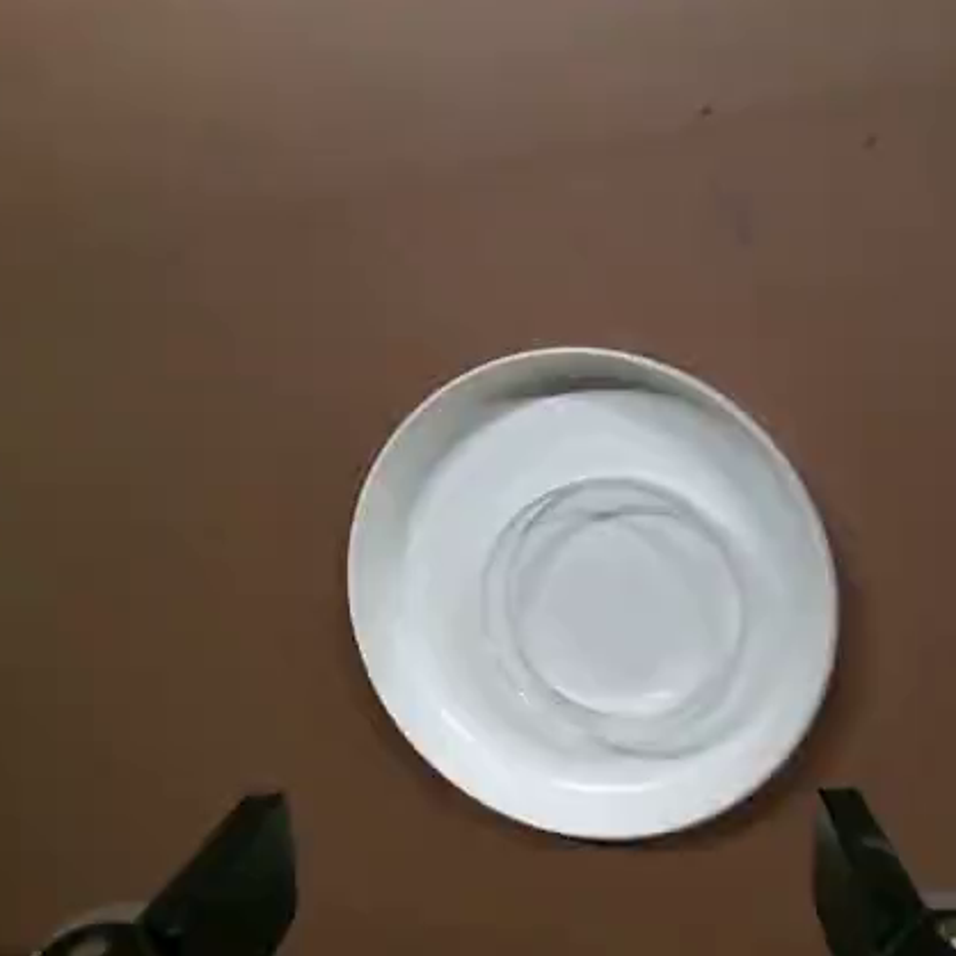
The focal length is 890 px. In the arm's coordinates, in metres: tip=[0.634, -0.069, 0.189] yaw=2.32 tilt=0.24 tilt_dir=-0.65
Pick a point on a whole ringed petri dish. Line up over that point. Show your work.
Whole ringed petri dish: pixel (593, 591)
Spot straight below the gripper: (701, 563)
Error right in the image ≈ -0.041 m
Error up in the image ≈ -0.014 m
Image right, in the arm's axes = (cos(yaw), sin(yaw)) = (cos(2.32), sin(2.32)) = (-0.681, 0.732)
Image up, in the arm's axes = (-sin(yaw), cos(yaw)) = (-0.732, -0.681)
Move = error right * image right + error up * image up = -0.041 * (-0.681, 0.732) + (-0.014) * (-0.732, -0.681) = (0.038, -0.020) m
Target = tip + move = (0.634, -0.069) + (0.038, -0.020) = (0.672, -0.089) m
Length of the move = sqrt(0.038^2 + (-0.020)^2) = 0.043 m
Already lined up (within 0.02 m)? 0.043 >= 0.02, so no
